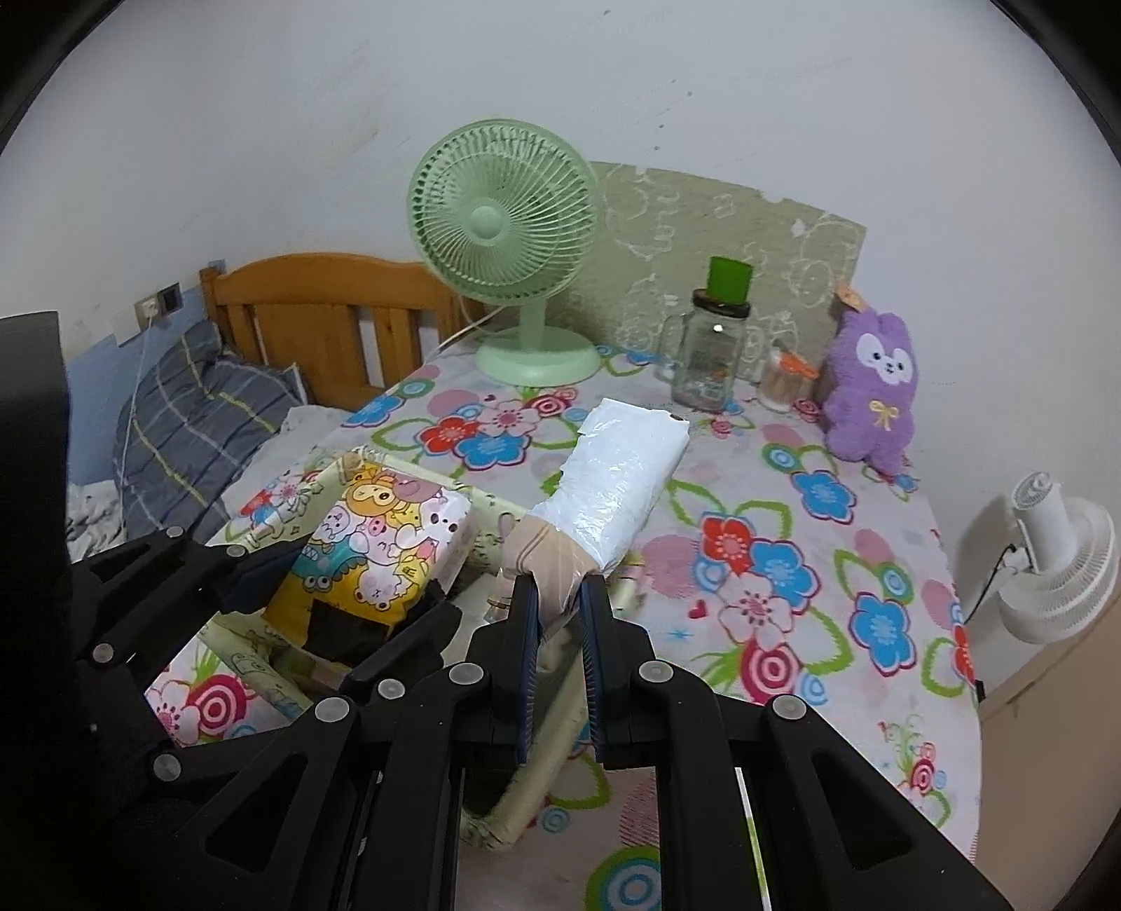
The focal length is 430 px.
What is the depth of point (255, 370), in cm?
84.2
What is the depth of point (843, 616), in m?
0.289
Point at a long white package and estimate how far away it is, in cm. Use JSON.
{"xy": [628, 450], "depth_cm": 14.4}
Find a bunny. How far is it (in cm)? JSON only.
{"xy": [869, 359], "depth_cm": 42.5}
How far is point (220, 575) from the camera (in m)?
0.105
